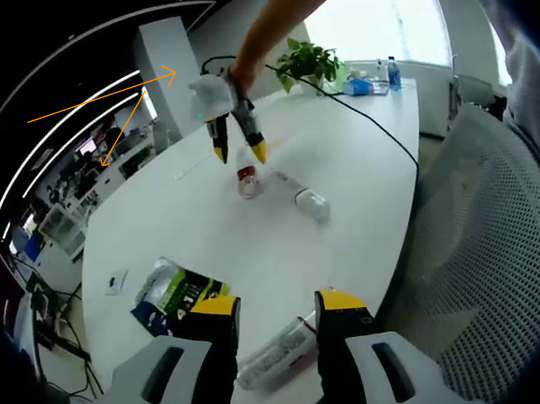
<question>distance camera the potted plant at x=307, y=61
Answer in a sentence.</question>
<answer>It's about 0.805 meters away.</answer>
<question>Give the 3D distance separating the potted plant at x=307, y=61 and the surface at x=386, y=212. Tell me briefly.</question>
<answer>Estimated: 0.958 meters.</answer>
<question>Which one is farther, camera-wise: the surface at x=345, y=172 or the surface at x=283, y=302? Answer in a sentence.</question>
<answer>The farther one is the surface at x=345, y=172.</answer>
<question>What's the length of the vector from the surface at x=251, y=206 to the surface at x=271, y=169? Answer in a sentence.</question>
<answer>That's roughly 0.114 meters.</answer>
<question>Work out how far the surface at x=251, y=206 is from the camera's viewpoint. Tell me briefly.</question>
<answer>Roughly 0.319 meters from the viewpoint.</answer>
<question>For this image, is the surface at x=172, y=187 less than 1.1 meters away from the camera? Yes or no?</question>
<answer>yes</answer>
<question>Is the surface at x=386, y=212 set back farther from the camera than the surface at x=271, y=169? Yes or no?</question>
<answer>no</answer>
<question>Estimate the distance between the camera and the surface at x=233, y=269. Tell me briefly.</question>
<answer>Depth: 0.231 meters.</answer>
